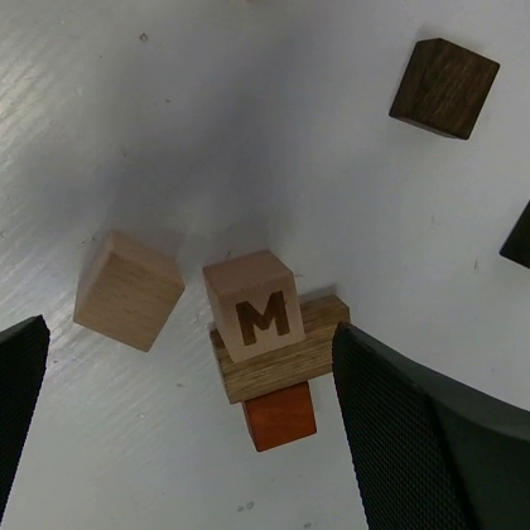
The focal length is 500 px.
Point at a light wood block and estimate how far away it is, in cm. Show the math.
Position in the image: (130, 287)
Edges: (106, 336), (150, 249)
Size in pixels = sqrt((150 - 106)^2 + (336 - 249)^2) = 97 px
True size: about 3.6 cm
Distance from the camera = focal length * true size / size in pixels = 500 * 3.6 / 97 = 18.6 cm
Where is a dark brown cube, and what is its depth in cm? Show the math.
Position in the image: (448, 78)
Edges: (405, 73), (483, 104)
Size in pixels = sqrt((483 - 405)^2 + (104 - 73)^2) = 84 px
True size: about 3.2 cm
Distance from the camera = focal length * true size / size in pixels = 500 * 3.2 / 84 = 19.0 cm
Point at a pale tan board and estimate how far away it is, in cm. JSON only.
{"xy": [293, 365], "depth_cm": 21.4}
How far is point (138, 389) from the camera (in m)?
0.220
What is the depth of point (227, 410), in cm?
23.3
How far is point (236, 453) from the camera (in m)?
0.243
